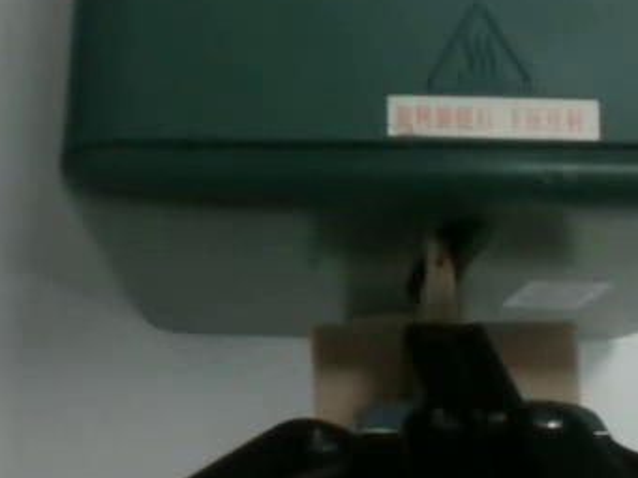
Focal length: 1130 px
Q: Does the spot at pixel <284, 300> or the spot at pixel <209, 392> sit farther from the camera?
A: the spot at pixel <209, 392>
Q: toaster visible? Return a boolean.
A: true
